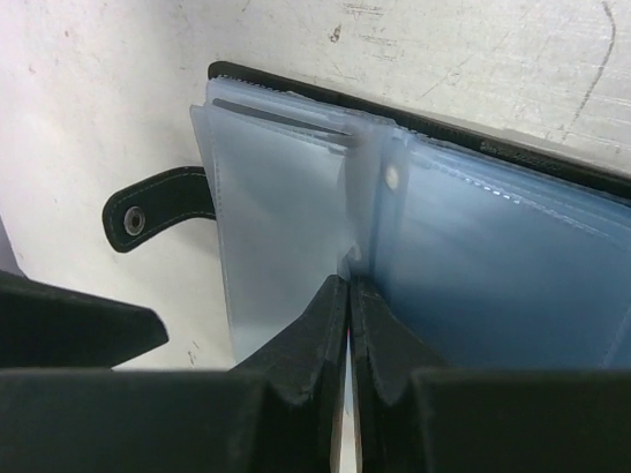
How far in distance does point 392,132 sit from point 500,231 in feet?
0.11

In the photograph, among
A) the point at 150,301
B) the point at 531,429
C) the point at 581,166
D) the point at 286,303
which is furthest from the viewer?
the point at 150,301

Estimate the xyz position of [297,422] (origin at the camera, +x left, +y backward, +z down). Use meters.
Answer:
(0.002, -0.047, 0.017)

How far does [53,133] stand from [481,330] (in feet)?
0.97

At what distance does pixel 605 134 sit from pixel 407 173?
42 mm

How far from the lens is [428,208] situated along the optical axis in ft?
0.37

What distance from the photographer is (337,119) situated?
0.417 ft

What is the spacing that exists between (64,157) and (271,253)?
0.22 m

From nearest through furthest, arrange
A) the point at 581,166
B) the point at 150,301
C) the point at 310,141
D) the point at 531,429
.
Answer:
1. the point at 531,429
2. the point at 581,166
3. the point at 310,141
4. the point at 150,301

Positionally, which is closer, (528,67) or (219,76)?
(528,67)

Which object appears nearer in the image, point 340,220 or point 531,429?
point 531,429

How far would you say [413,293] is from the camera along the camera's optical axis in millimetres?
125

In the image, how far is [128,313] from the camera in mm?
179

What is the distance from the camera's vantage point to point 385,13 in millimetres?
113

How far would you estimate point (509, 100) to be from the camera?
98mm

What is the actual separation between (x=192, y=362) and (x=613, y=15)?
0.26 meters

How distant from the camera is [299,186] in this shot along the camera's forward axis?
13.7 centimetres

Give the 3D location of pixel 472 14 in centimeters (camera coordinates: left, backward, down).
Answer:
(-3.2, -9.8, -4.5)

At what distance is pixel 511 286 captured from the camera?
0.10 m

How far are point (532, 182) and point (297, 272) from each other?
78 mm

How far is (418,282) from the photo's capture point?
0.405 feet

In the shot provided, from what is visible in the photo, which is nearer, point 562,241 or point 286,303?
point 562,241

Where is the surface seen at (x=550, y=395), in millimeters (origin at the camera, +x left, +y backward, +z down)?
(-15, -32, 10)
